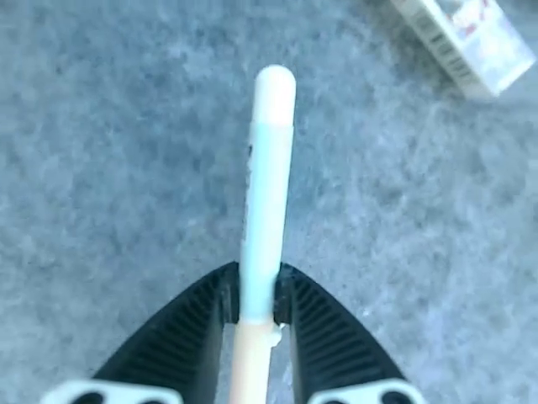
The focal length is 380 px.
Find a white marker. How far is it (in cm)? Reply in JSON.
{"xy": [271, 128], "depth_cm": 10.8}
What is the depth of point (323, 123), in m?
0.132
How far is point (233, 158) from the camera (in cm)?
13.6
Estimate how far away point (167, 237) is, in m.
0.143
